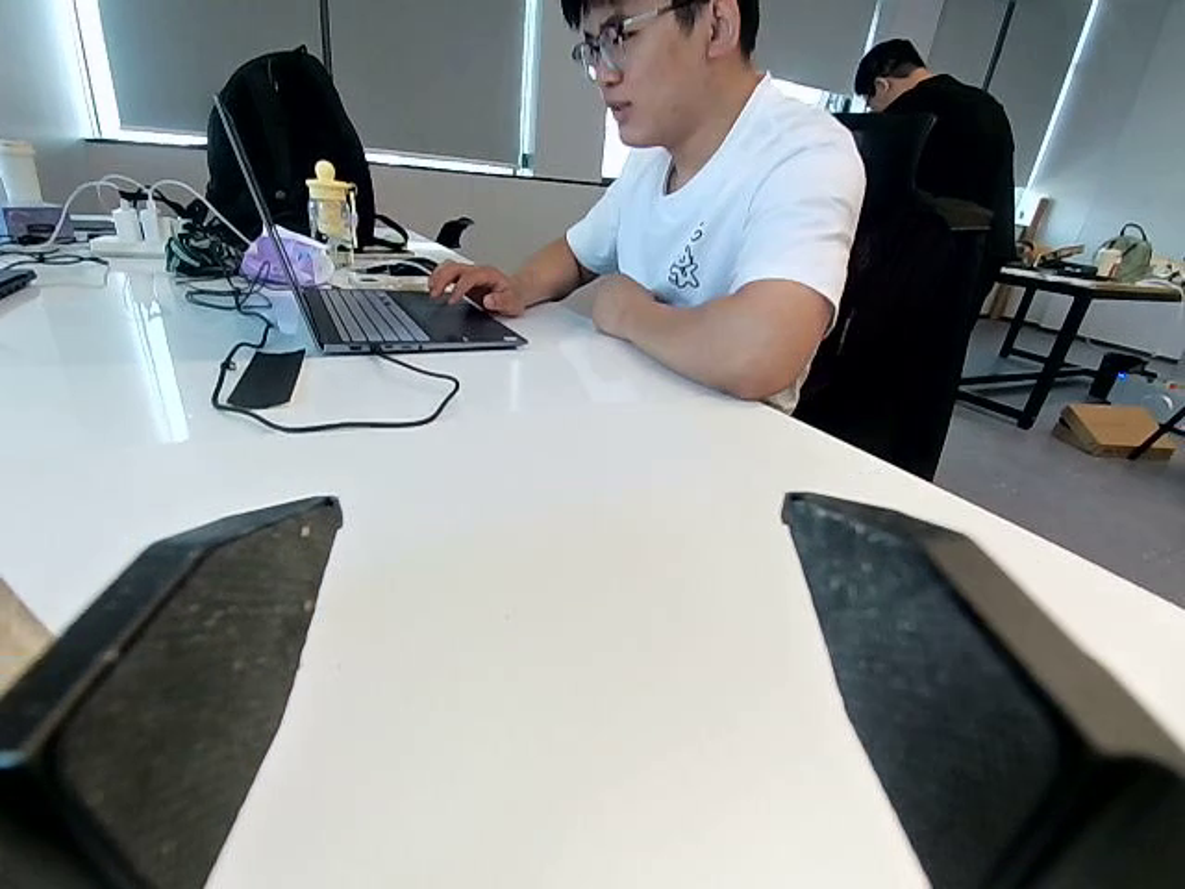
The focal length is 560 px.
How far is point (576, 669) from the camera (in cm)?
24.8
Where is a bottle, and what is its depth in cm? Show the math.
Location: (330, 199)
Endpoints: (309, 215), (357, 211)
Apparent size = √((357 − 309)² + (215 − 211)²) = 48 px
Real size ≈ 8.6 cm
Distance = focal length × real size ÷ apparent size = 560 × 8.6 ÷ 48 = 100.3 cm
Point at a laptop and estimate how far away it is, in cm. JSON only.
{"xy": [352, 323], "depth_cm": 69.2}
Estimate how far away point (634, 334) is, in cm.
71.5
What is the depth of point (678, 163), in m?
0.746
